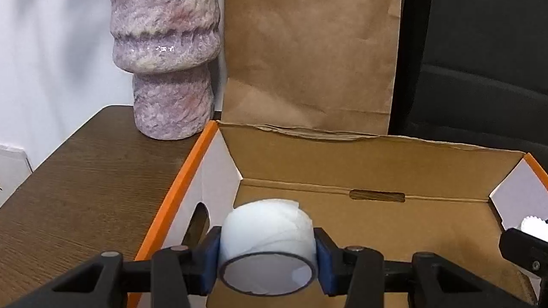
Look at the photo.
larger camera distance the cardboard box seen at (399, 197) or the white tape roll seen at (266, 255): cardboard box
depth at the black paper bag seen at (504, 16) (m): 0.234
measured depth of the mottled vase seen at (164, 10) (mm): 288
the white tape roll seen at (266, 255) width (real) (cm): 3.8
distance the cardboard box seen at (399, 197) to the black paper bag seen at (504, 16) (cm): 22.3
